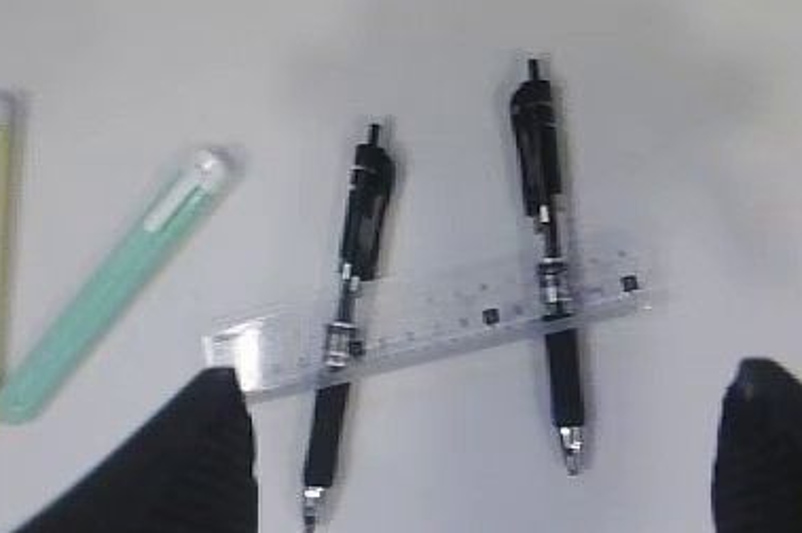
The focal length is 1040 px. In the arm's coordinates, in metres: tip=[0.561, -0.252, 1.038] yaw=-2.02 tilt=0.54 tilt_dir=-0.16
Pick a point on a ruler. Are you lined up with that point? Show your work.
Ruler: pixel (485, 305)
Going straight down, the gripper lands at: (581, 311)
Gap right in the picture ≈ -0.034 m
Gap up in the picture ≈ 0.003 m
Picture right, in the arm's axes = (cos(yaw), sin(yaw)) = (cos(-2.02), sin(-2.02)) = (-0.434, -0.901)
Picture up, in the arm's axes = (-sin(yaw), cos(yaw)) = (0.901, -0.434)
Move = gap right · picture right + gap up · picture up = -0.034 · (-0.434, -0.901) + 0.003 · (0.901, -0.434) = (0.017, 0.029) m
Target = tip + move = (0.561, -0.252) + (0.017, 0.029) = (0.578, -0.223) m
Distance to move = √(0.017² + 0.029²) = 0.034 m
Lined up (within 0.02 m)? 0.034 ≥ 0.02, so no
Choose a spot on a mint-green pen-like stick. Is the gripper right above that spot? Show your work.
Mint-green pen-like stick: pixel (174, 214)
Going straight down, the gripper lands at: (581, 311)
Gap right in the picture ≈ -0.151 m
Gap up in the picture ≈ 0.037 m
Picture right, in the arm's axes = (cos(yaw), sin(yaw)) = (cos(-2.02), sin(-2.02)) = (-0.434, -0.901)
Picture up, in the arm's axes = (-sin(yaw), cos(yaw)) = (0.901, -0.434)
Move = gap right · picture right + gap up · picture up = -0.151 · (-0.434, -0.901) + 0.037 · (0.901, -0.434) = (0.099, 0.120) m
Target = tip + move = (0.561, -0.252) + (0.099, 0.120) = (0.660, -0.132) m
Distance to move = √(0.099² + 0.120²) = 0.156 m
Lined up (within 0.02 m)? 0.156 ≥ 0.02, so no
